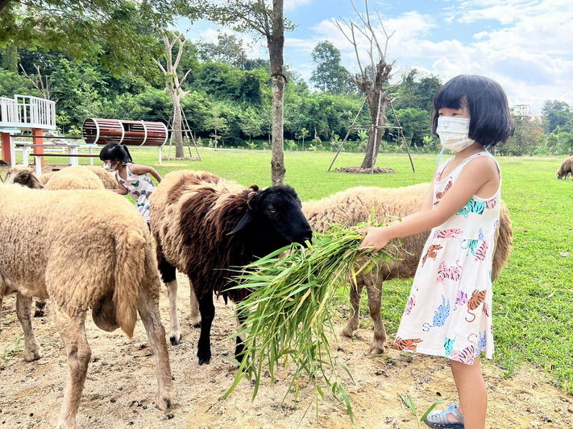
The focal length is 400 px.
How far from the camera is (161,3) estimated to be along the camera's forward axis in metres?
15.1

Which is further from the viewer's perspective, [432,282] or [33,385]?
[33,385]

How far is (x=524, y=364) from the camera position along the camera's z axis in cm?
359

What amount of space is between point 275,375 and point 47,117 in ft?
59.5

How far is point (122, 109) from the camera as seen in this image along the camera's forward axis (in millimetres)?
49229

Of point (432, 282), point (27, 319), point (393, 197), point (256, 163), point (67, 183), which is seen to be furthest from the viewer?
point (256, 163)

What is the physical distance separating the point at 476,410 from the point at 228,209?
97.8 inches

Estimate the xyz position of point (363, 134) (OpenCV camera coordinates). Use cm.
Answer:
(894, -930, 4639)

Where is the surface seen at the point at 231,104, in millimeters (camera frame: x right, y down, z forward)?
(-8178, -16549, 60219)

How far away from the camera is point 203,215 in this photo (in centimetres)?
389

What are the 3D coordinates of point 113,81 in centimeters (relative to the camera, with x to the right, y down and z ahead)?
(-2333, -1794, 5464)

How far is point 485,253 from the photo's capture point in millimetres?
2278

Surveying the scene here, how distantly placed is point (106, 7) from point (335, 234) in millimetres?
15200

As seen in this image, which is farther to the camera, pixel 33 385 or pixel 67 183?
pixel 67 183

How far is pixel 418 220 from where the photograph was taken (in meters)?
2.27

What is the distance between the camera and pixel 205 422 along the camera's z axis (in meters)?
2.84

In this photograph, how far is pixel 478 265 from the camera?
2265mm

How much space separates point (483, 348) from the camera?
239 cm

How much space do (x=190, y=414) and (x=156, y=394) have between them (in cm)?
41

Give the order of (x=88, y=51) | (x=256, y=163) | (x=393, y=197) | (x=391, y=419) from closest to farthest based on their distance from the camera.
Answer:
(x=391, y=419) → (x=393, y=197) → (x=88, y=51) → (x=256, y=163)

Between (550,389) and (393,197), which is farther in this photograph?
(393,197)

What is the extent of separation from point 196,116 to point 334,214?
48896mm

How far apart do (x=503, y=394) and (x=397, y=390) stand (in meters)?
0.83
